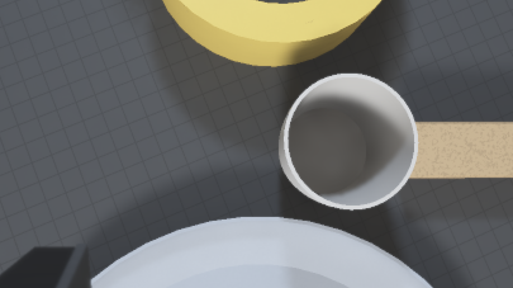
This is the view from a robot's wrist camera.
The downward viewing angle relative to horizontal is 85°.
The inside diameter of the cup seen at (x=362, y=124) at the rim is 44 millimeters.
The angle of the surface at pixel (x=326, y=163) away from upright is 90°.
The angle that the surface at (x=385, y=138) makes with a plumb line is 4°.
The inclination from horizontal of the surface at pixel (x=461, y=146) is 0°.
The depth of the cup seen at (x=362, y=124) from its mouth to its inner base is 57 millimeters.
